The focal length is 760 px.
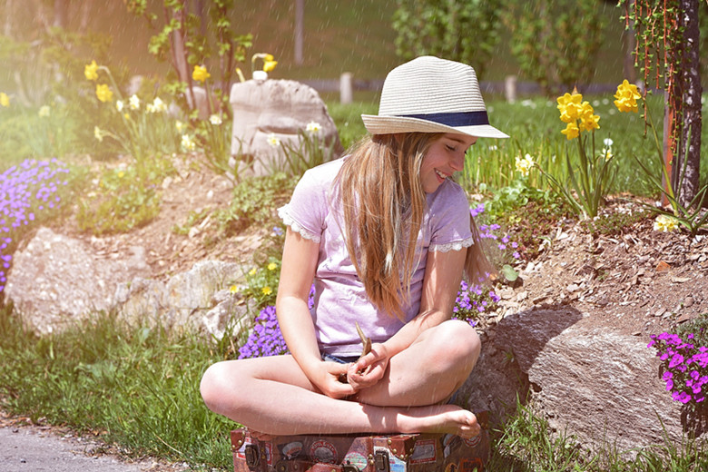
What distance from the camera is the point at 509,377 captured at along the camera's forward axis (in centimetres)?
309

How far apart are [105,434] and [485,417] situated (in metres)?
1.67

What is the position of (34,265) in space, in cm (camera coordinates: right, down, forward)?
(-202, 19, 477)

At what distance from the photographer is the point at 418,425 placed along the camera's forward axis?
2.48 meters

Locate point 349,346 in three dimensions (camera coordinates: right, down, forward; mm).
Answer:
(-18, 390, 2678)

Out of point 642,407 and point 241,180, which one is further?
point 241,180

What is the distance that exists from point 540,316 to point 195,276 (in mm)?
2017

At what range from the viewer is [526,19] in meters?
13.4

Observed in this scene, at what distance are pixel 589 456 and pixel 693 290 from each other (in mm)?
746

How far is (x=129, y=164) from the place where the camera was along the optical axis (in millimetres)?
5402

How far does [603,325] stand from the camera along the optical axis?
2.86 meters

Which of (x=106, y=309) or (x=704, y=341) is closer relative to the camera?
(x=704, y=341)

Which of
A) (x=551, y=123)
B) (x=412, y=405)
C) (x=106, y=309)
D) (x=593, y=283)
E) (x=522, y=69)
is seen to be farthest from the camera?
(x=522, y=69)

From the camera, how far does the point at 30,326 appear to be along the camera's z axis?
4562 millimetres

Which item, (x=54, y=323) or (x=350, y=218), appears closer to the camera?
(x=350, y=218)

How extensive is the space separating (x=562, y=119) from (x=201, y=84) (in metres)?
3.06

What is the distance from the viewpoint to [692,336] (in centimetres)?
261

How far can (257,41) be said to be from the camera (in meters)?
23.3

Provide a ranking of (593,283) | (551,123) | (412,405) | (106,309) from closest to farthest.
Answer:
(412,405) < (593,283) < (106,309) < (551,123)

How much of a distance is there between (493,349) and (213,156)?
2789 millimetres

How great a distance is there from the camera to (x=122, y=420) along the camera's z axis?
11.0ft

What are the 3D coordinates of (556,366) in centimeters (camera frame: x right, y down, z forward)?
(77, 50, 288)

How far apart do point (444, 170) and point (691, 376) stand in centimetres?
108
